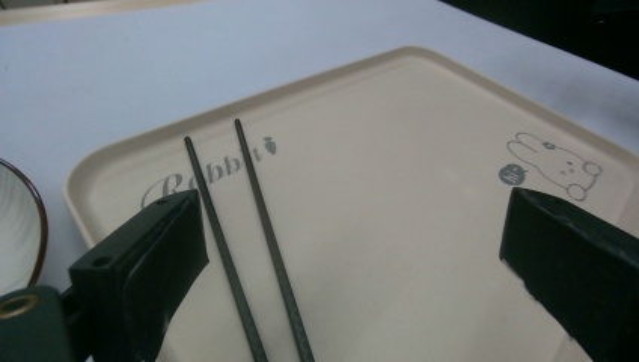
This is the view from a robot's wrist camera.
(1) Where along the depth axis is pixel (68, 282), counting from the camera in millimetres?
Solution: Approx. 156 millimetres.
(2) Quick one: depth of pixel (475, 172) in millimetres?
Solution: Approx. 255 millimetres.
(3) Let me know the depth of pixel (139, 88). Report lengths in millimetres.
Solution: Approx. 271 millimetres.
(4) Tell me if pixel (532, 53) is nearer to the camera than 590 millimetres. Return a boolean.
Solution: True
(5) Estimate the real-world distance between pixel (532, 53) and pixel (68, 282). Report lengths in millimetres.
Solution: Approx. 558 millimetres.
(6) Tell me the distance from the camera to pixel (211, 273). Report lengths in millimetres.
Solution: Approx. 170 millimetres.
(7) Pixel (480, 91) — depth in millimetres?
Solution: Approx. 348 millimetres.
